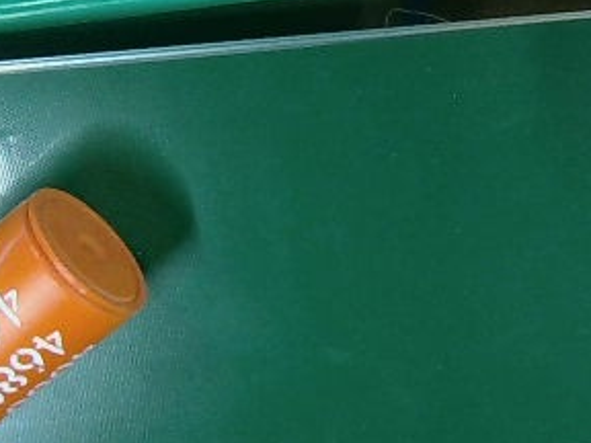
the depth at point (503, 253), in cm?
30.6 cm from the camera.
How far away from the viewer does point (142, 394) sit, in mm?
Close to 324 mm.
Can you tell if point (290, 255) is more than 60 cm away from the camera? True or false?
false
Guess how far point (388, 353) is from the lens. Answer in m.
0.318 m from the camera.
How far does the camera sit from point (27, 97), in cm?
Around 29.7 cm.
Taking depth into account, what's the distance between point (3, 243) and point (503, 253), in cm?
I get 15.1 cm.
